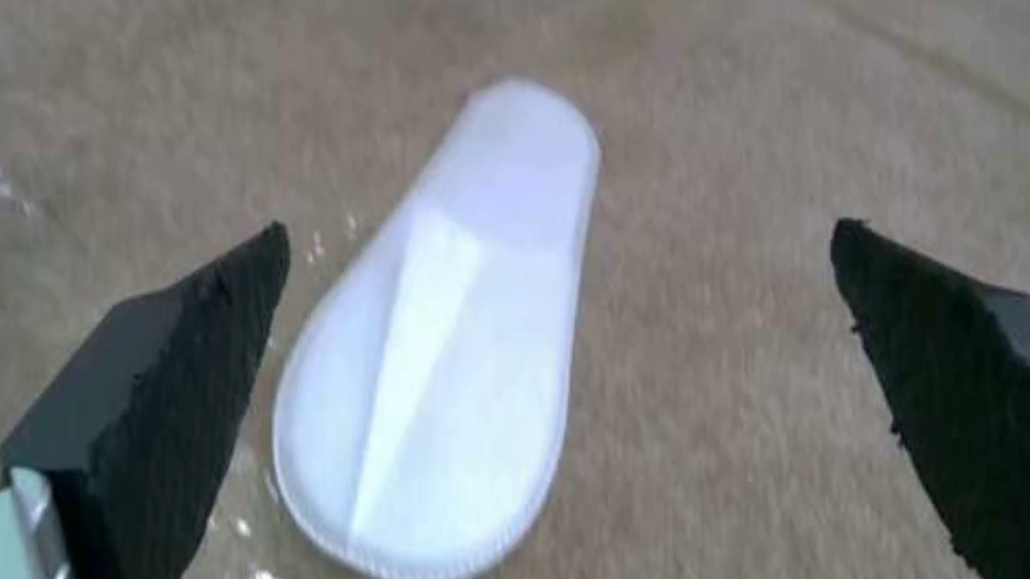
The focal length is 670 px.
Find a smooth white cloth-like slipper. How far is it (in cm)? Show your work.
Pixel: (454, 348)
Edge pixels: (330, 289), (569, 371)
Span in the image = sqrt((569 - 330)^2 + (371 - 289)^2) = 253 px
Physical span ≈ 11.1 cm
Depth = focal length * physical span / span in the image = 670 * 11.1 / 253 = 29.4 cm
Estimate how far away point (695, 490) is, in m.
0.285
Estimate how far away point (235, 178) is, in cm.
34.1
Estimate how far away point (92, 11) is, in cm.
40.3
